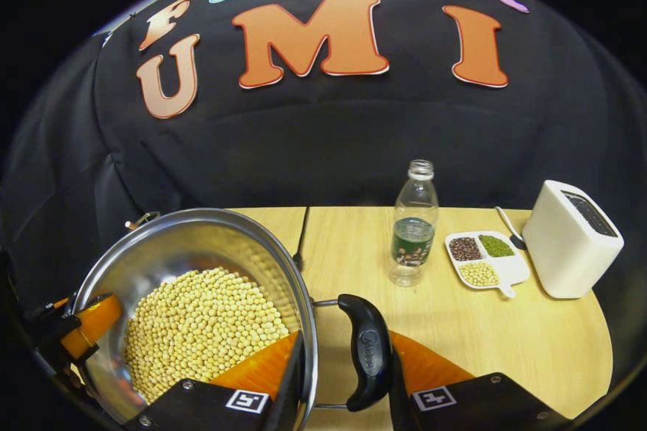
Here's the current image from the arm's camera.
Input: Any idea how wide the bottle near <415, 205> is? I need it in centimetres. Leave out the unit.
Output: 5.5
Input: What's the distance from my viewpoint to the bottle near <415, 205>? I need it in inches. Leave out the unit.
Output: 10.9
